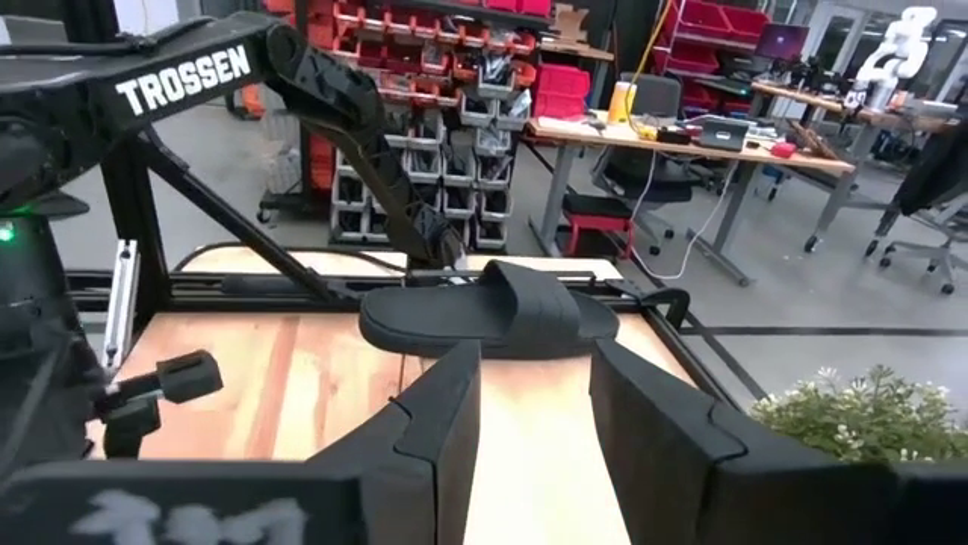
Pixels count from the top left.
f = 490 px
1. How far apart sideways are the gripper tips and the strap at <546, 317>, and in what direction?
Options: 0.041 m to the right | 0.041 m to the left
0.041 m to the right
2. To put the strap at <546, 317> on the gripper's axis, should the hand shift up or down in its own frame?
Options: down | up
down
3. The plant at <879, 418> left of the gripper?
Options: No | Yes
No
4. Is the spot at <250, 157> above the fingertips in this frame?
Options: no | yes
yes
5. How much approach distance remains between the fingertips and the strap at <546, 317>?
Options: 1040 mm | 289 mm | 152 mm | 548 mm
289 mm
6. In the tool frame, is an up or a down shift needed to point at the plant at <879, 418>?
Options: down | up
down
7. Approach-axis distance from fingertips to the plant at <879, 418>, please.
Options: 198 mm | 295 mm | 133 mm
198 mm
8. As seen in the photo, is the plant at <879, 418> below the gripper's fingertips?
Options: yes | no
yes
